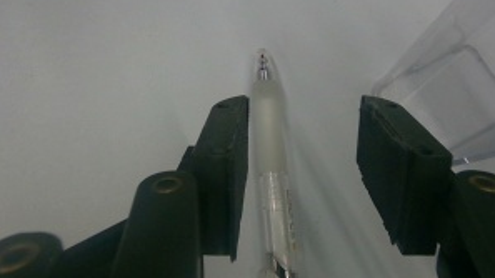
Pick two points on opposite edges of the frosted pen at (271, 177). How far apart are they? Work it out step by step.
Physical size ≈ 1.2 cm
Edges: (259, 178), (287, 176)
Size in the image = √((287 - 259)² + (178 - 176)²) = 28 px
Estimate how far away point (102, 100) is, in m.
0.157
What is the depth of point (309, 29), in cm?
17.1
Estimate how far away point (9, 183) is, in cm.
14.6
